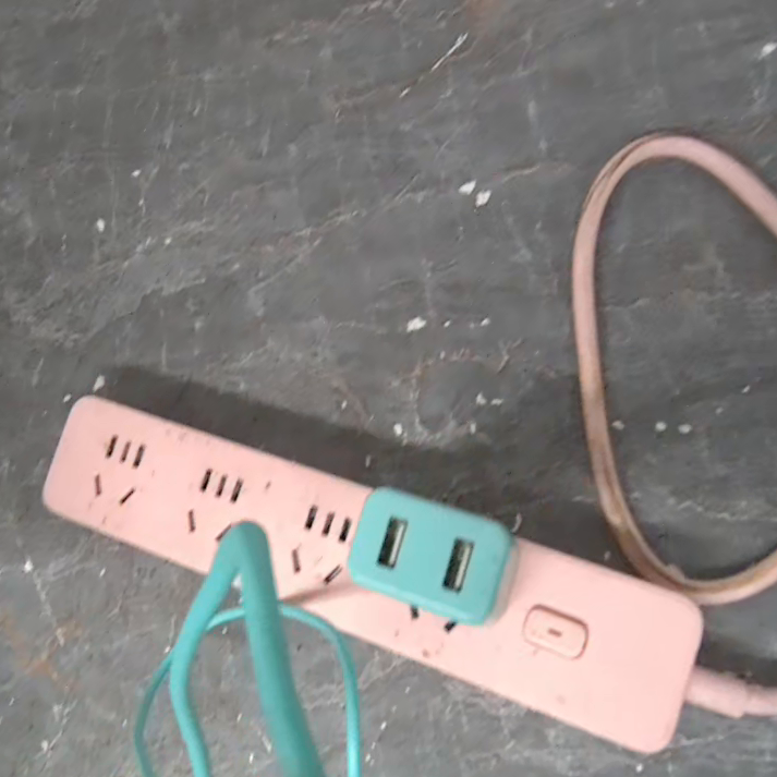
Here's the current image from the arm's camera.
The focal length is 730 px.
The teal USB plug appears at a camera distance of 18.9 cm.
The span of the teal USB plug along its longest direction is 4.0 cm.
